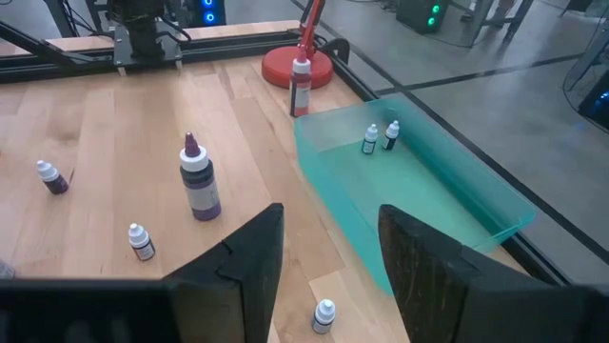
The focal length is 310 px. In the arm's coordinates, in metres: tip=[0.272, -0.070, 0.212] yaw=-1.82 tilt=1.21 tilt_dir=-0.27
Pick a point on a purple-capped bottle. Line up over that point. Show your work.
Purple-capped bottle: pixel (198, 178)
Going straight down, the gripper lands: below the image
Error right in the image ~ -0.114 m
Error up in the image ~ 0.170 m
Image right, in the arm's axes = (cos(yaw), sin(yaw)) = (cos(-1.82), sin(-1.82)) = (-0.247, -0.969)
Image up, in the arm's axes = (-sin(yaw), cos(yaw)) = (0.969, -0.247)
Move = error right * image right + error up * image up = -0.114 * (-0.247, -0.969) + 0.170 * (0.969, -0.247) = (0.193, 0.068) m
New position = tip + move = (0.272, -0.070) + (0.193, 0.068) = (0.465, -0.002) m
Distance to move = sqrt(0.193**2 + 0.068**2) = 0.205 m
Already lined up (within 0.02 m)? 0.205 >= 0.02, so no
